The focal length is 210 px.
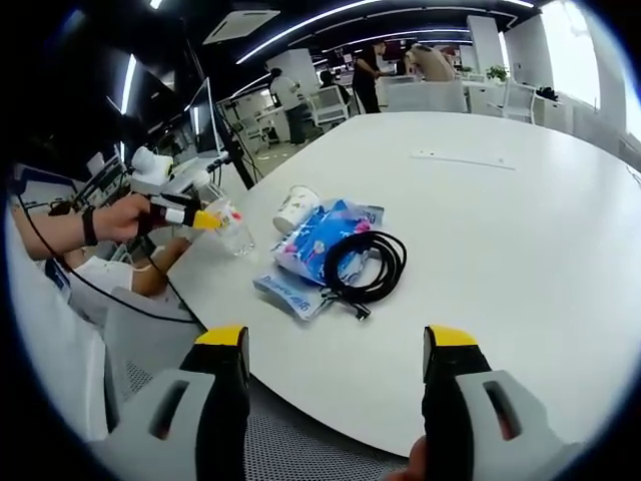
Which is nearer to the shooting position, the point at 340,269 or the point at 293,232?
the point at 340,269

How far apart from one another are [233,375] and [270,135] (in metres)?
4.810

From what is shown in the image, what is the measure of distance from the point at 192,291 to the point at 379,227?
1.261 feet

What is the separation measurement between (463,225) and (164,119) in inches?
222.85

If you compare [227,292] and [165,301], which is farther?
[165,301]

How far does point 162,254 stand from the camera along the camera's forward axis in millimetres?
693

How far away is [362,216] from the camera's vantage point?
34.0cm

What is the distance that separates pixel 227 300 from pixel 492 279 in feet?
1.315

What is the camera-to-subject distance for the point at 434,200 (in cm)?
35.7

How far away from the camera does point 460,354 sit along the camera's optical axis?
7.0cm

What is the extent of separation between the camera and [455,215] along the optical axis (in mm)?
314

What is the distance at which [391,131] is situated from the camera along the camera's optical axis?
2.341 feet

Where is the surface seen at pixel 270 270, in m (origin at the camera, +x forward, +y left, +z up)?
(0.344, 0.100, -0.060)

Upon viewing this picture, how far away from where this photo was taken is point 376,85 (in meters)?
2.330

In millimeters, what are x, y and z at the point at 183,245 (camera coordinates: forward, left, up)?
(738, 617, -45)

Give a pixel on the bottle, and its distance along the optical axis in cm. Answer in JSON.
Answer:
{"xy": [231, 231], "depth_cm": 34.8}

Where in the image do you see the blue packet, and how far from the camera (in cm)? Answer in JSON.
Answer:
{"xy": [318, 239], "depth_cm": 30.4}

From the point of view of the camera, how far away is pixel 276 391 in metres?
0.189

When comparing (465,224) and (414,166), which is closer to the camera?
(465,224)
